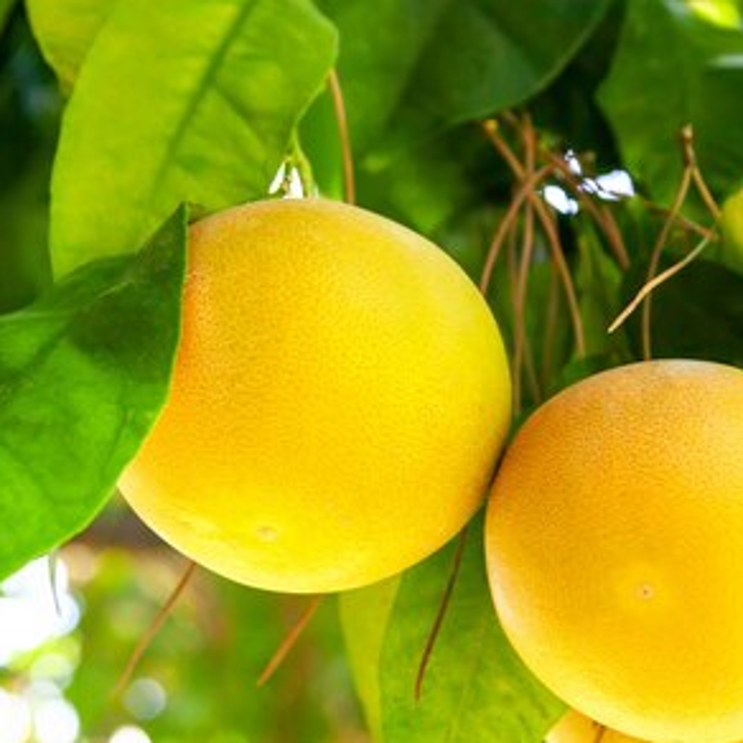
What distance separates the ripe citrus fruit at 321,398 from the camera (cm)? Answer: about 64.2cm
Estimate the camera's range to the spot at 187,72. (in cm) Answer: about 72.3cm
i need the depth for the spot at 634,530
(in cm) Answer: about 64.3cm
